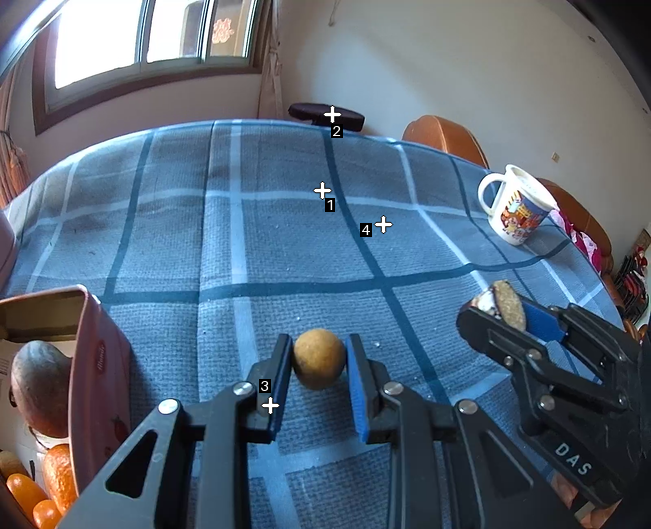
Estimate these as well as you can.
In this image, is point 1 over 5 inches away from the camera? yes
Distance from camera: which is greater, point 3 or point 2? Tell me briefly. I think point 2.
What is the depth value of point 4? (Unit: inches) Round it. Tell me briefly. 9 inches or so.
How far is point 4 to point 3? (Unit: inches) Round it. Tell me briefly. They're about 8 inches apart.
